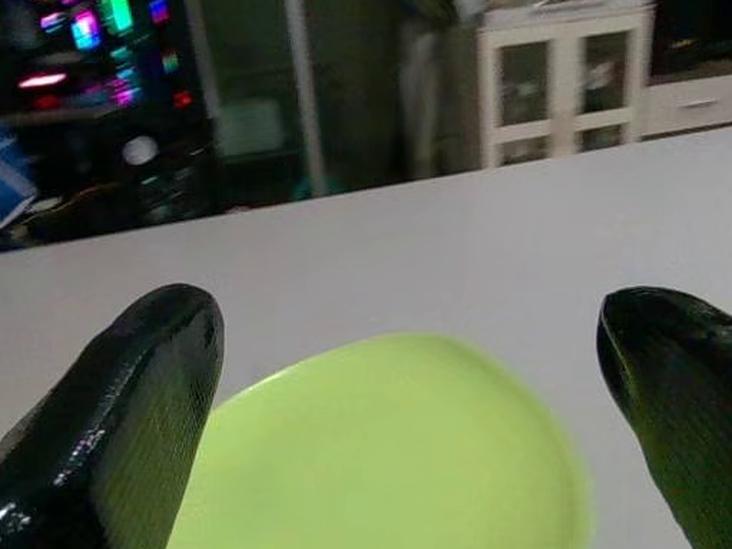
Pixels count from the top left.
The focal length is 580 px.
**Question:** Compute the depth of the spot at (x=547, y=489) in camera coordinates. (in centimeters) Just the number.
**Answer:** 26.0

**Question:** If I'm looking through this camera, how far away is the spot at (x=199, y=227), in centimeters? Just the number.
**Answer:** 82.1

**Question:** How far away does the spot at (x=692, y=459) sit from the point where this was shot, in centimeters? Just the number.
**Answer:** 7.9

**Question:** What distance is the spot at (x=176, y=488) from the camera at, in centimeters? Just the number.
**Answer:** 8.4

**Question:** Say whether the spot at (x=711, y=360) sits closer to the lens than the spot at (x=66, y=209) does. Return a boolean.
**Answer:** true

